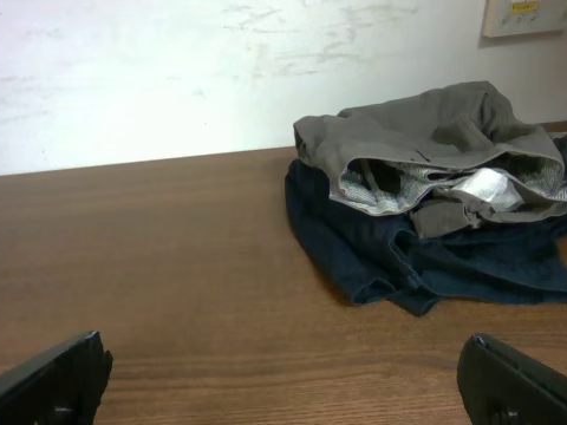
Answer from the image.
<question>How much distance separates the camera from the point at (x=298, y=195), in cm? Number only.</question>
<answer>44.1</answer>
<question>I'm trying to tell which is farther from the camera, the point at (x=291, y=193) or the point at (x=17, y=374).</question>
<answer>point at (x=291, y=193)</answer>
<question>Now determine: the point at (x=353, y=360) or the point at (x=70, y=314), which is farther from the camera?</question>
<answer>point at (x=70, y=314)</answer>
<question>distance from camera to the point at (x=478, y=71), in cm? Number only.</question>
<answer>57.3</answer>
